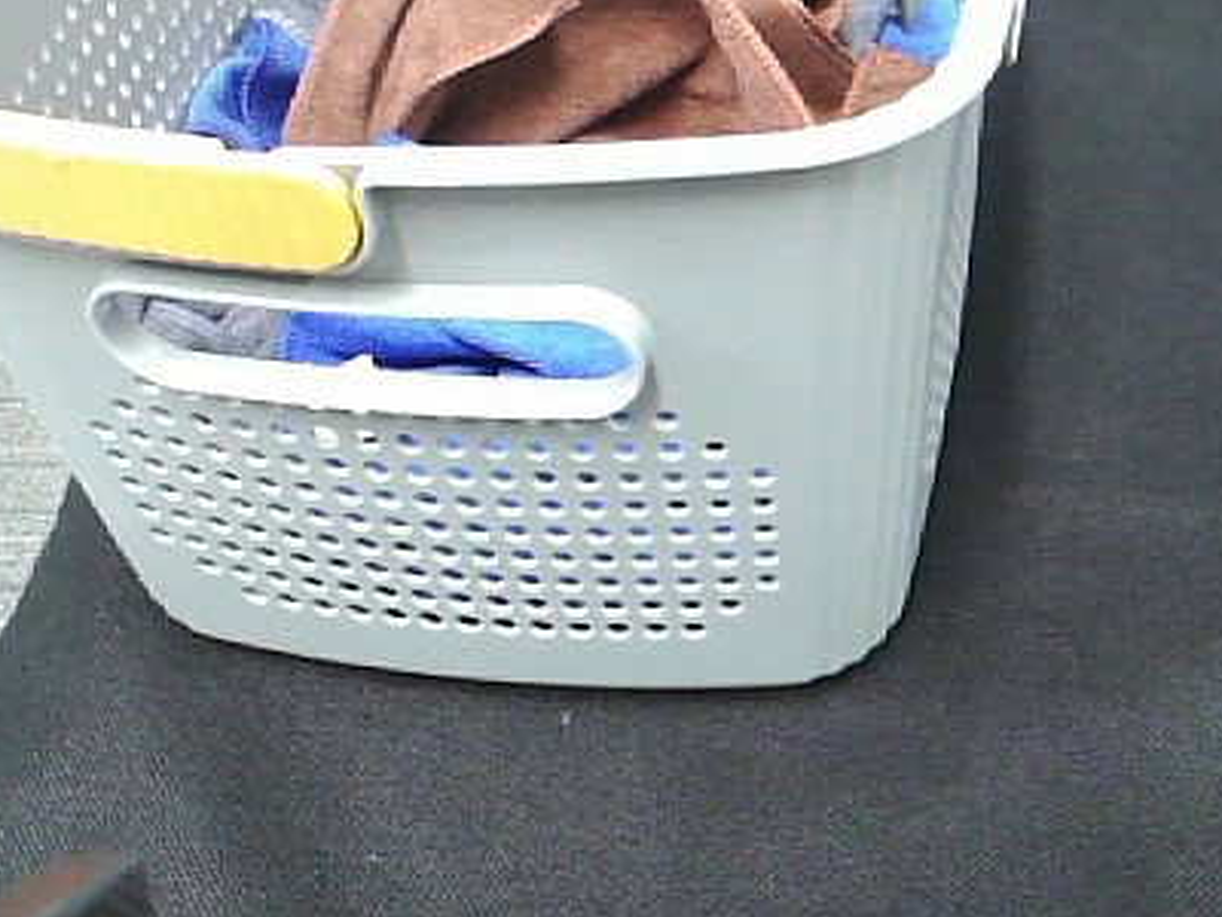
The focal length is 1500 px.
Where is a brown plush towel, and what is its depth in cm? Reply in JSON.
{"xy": [578, 13], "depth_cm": 45.4}
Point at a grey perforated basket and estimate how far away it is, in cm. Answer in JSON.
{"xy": [545, 508], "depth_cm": 36.2}
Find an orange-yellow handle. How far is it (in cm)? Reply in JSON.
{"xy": [68, 187], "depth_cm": 29.6}
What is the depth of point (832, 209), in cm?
28.9
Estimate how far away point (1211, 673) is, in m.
0.428
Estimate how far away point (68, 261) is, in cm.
32.0
